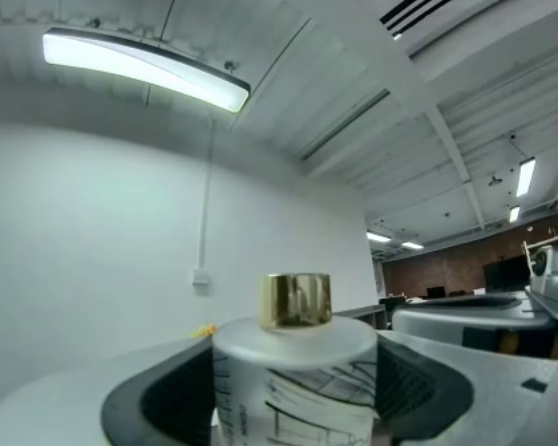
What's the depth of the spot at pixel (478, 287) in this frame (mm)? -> roughly 4077 millimetres
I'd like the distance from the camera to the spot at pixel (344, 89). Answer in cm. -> roughly 140.9 centimetres
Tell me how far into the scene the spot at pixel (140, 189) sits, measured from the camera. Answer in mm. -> roughly 1192 millimetres
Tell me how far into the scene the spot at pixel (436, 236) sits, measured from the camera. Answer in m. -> roughly 5.160 metres
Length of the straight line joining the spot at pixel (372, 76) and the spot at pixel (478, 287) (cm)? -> roughly 657.0 centimetres
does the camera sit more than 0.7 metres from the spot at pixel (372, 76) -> yes
